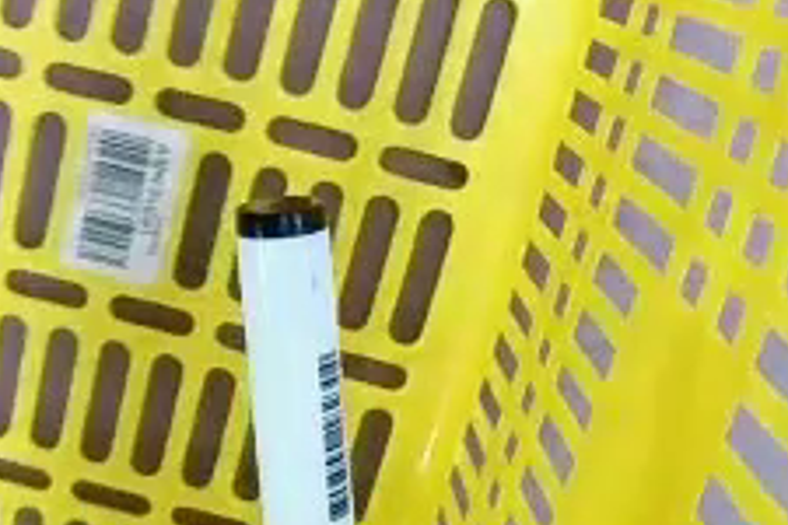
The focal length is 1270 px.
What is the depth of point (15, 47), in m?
0.293
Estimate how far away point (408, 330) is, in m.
0.314
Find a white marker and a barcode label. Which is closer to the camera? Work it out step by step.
White marker: at (281, 232), depth ≈ 12.3 cm
Barcode label: at (127, 190), depth ≈ 30.4 cm
Compare the depths: 12.3 < 30.4
Answer: white marker
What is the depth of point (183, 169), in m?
0.301
